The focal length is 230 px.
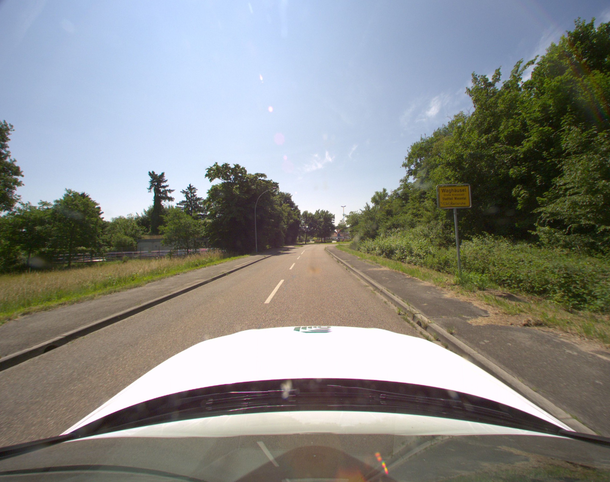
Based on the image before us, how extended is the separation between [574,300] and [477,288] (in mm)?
2319

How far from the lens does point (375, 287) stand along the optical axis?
22.4ft

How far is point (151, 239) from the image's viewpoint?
160 ft

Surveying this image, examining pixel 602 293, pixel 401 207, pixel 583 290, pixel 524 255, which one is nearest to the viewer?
pixel 602 293

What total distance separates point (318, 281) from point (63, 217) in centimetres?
3873

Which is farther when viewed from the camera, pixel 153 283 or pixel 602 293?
pixel 153 283

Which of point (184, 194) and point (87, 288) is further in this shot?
point (184, 194)

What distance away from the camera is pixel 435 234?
2037cm

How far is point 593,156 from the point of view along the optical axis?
977cm

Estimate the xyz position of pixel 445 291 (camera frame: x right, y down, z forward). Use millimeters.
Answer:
(3386, 1269, 5671)

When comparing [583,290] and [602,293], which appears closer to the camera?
[602,293]

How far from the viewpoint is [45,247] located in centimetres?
3033

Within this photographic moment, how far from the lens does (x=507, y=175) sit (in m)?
14.9

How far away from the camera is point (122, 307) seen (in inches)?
213

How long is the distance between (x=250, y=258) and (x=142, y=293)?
12482 millimetres

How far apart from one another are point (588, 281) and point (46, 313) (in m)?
12.9

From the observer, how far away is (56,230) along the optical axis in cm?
2895

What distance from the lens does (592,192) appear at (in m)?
9.47

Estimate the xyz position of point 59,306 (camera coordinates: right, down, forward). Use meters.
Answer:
(-6.10, 1.62, 5.58)

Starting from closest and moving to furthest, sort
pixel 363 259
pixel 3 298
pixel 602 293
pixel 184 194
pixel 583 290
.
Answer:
pixel 602 293 → pixel 583 290 → pixel 3 298 → pixel 363 259 → pixel 184 194

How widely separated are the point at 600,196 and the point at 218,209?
1192 inches

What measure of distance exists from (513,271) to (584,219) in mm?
6071

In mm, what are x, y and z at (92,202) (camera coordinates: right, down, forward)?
(-30204, -5063, 31823)
